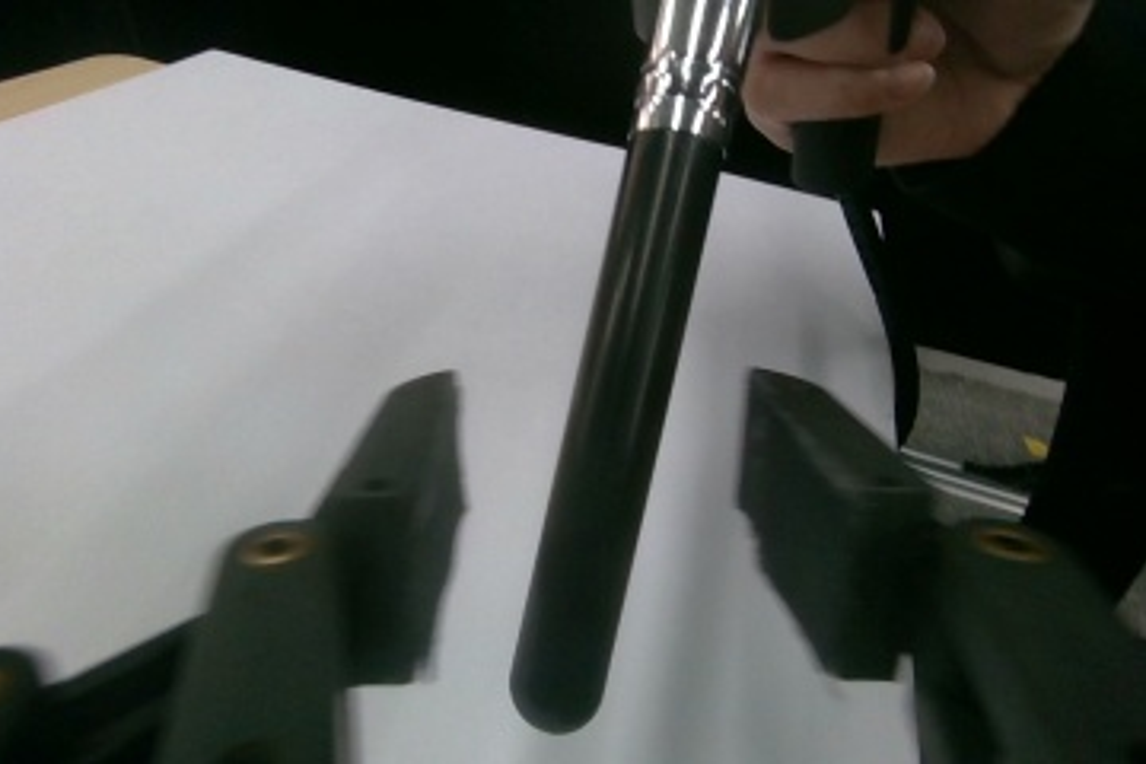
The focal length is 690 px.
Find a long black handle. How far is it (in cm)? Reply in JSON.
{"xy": [666, 183], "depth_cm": 8.1}
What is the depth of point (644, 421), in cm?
7.6
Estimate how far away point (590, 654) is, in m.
0.07
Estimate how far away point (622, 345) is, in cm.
7.5
